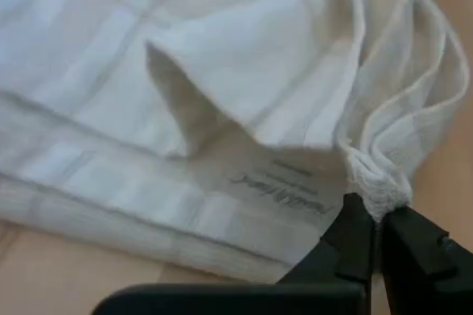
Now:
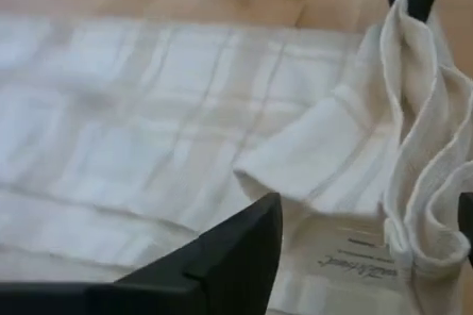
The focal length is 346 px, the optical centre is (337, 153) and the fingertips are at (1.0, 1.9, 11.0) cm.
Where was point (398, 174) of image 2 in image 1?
[349, 106]
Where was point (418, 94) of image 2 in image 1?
[378, 14]
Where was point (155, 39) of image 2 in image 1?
out of view
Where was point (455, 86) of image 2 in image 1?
[422, 21]
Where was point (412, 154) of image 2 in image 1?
[366, 89]
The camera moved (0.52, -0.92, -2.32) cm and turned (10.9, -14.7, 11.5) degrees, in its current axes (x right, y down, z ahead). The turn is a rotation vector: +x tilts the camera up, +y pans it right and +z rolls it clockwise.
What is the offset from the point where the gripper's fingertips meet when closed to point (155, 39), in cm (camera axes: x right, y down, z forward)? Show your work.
Match in image 1: out of view, so can't triangulate
Depth by eye ≈ 26.1 cm
Right of the camera ≈ -13.9 cm
Down from the camera ≈ -8.7 cm
Offset = (right, down, depth) - fingertips = (-13.9, -8.7, 26.1) - (1.0, 1.9, 11.0) = (-14.9, -10.6, 15.1) cm
Would the fingertips close on that exact spot? no
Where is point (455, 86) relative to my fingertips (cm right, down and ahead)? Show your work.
Match in image 1: (422, 21)
Lens distortion: small
Without the rotation = (422, 21) rotated by (-10.9, 14.7, -11.5) degrees = (492, 60)
Shift in x = 492 - 455 = 37 px
Pixels from centre = 492 - 337 = 155 px
Depth = (focal length * move right - pixels from centre * move ahead) / shift = (346 * 0.52 - 155 * (-2.32)) / 37 = (179.92 - (-359.6)) / 37 = 539.52 / 37 = 14.6 cm
Right of the camera = (x - centre x) * depth / focal length = (455 - 337) * 14.6 / 346 = 5.0 cm
Down from the camera = (y - centre y) * depth / focal length = (86 - 153) * 14.6 / 346 = -2.8 cm
Offset = (right, down, depth) - fingertips = (5.0, -2.8, 14.6) - (1.0, 1.9, 11.0) = (4.0, -4.7, 3.6) cm
Would the fingertips close on that exact spot? no
